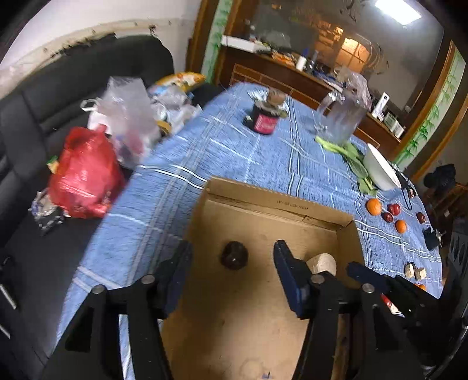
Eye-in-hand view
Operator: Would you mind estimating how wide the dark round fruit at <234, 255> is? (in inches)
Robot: 1.0 in.
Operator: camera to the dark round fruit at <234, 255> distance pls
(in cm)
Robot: 15.6 cm.
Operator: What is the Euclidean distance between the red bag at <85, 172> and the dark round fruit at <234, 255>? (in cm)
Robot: 46.4 cm.
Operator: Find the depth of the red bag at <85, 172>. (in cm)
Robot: 36.0 cm.
